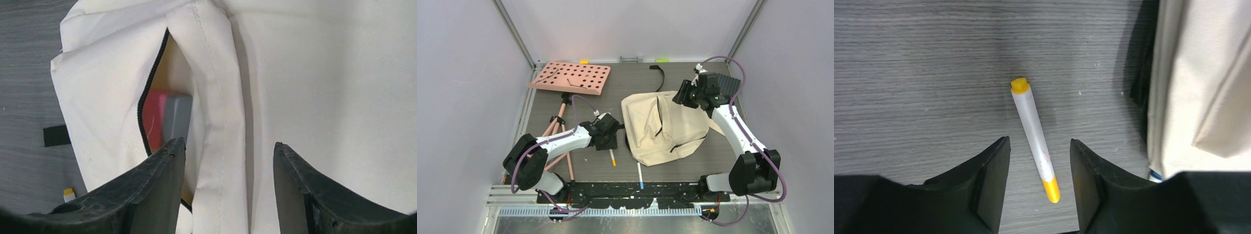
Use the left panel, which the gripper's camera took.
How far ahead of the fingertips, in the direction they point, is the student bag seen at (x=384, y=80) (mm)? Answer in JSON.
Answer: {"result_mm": 49}
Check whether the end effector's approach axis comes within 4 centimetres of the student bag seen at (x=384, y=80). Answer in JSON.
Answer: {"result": false}
